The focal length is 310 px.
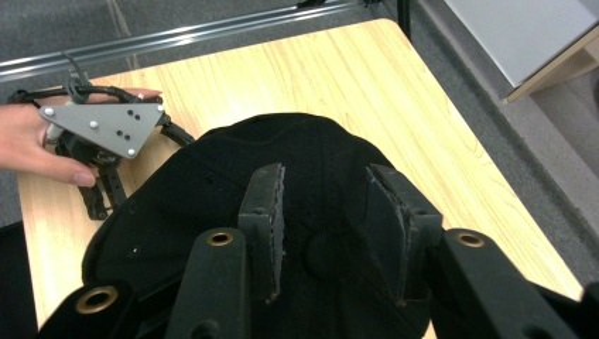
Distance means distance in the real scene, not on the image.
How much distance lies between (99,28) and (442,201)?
1.378 m

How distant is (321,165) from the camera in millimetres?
130

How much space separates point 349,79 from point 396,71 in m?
0.088

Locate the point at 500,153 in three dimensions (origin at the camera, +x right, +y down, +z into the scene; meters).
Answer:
(0.846, -0.071, 1.272)

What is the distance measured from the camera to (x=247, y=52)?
0.469 meters

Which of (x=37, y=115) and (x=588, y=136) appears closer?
(x=37, y=115)

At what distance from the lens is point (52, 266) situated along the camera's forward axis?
1.041ft

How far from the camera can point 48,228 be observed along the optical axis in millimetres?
330

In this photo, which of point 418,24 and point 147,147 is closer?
point 147,147

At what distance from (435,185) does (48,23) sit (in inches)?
58.07

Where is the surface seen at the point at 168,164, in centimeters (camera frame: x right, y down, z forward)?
(-6.3, -0.3, 14.9)

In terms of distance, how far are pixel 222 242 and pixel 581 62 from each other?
5.860 feet

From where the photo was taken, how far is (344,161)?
0.134 m

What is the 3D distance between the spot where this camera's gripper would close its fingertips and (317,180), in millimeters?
12

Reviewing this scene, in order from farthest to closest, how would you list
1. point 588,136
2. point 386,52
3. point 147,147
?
point 588,136 → point 386,52 → point 147,147

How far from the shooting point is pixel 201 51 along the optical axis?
1256 mm

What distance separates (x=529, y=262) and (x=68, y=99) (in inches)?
22.28

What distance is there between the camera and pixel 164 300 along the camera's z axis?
6.4 cm

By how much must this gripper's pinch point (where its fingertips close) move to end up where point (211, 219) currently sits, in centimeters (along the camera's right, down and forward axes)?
(-4.5, 1.2, 1.3)

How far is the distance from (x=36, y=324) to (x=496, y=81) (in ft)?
5.499

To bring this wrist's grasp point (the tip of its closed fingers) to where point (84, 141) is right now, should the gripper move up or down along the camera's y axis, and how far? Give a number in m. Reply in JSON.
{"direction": "up", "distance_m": 0.033}

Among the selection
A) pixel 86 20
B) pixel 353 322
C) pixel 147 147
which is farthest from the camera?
pixel 86 20

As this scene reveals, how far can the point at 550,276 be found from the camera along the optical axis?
0.404 metres

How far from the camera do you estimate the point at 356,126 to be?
44.7 centimetres

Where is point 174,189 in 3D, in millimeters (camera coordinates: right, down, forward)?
(-58, 9, 143)

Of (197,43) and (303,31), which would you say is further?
(303,31)

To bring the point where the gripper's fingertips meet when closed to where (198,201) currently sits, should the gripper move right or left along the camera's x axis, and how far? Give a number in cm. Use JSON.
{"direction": "left", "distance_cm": 5.4}
